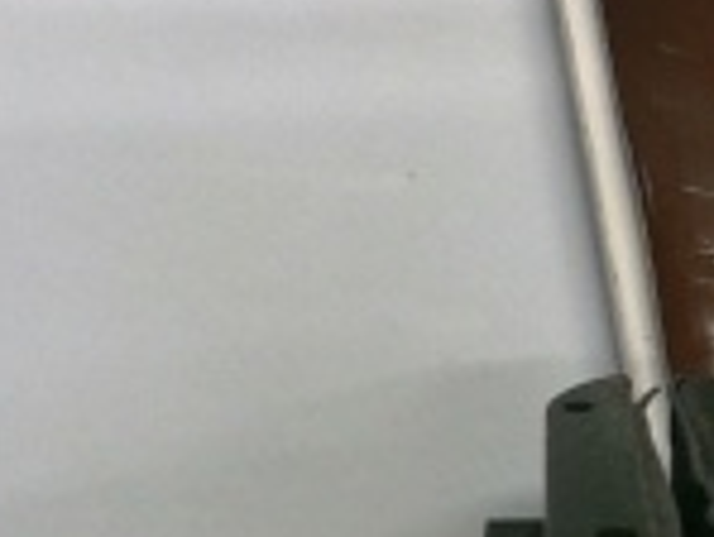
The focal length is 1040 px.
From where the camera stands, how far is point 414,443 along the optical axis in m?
0.101

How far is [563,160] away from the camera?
4.72 inches

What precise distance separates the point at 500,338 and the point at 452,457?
0.56 inches

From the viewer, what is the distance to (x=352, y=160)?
0.386 feet

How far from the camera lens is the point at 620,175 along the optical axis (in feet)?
0.385

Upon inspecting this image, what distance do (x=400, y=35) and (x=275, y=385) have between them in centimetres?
4.8

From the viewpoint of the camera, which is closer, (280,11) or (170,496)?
(170,496)

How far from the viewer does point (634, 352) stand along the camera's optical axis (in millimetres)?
105

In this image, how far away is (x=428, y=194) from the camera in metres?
0.116

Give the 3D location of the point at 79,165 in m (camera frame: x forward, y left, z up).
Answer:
(0.114, 0.027, 0.010)

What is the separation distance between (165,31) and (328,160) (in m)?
0.024

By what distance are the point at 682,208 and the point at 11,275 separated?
7.0 cm

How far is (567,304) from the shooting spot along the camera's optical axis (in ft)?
0.359

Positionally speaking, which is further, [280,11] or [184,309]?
[280,11]

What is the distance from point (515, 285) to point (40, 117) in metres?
0.051

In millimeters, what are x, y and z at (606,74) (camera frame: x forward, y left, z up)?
(127, -31, 24)

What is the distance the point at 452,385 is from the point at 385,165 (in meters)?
0.028

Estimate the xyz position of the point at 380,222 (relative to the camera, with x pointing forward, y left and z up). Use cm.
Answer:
(11.4, -0.3, 0.5)

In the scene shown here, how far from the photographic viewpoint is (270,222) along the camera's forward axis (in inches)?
4.43

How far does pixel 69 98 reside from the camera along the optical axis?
0.118m
